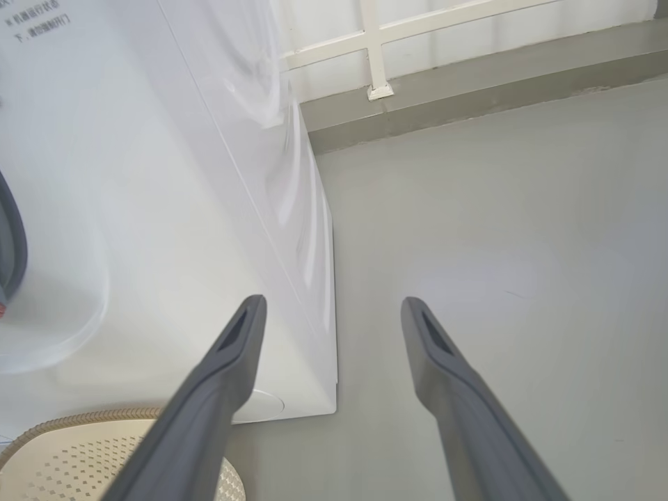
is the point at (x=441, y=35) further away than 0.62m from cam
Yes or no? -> yes
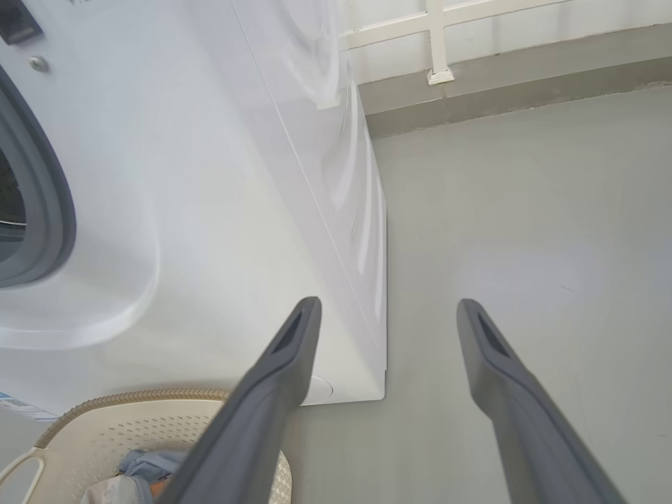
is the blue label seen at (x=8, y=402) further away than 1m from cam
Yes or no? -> no
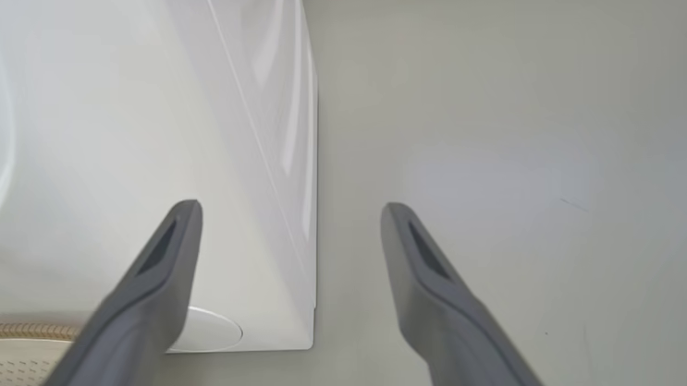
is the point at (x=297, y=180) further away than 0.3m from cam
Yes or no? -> yes
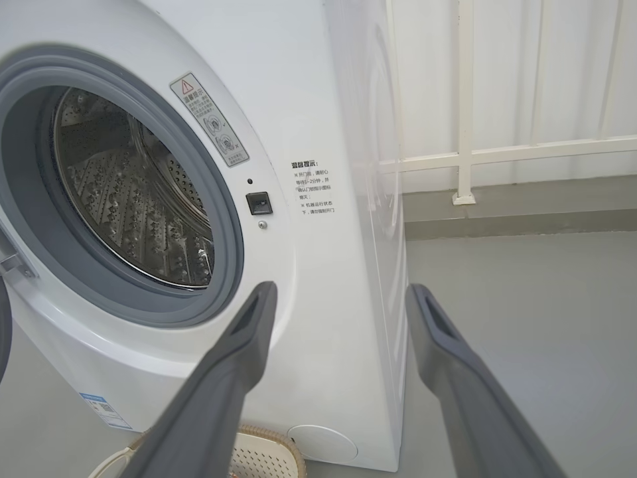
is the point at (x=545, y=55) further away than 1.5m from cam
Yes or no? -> no
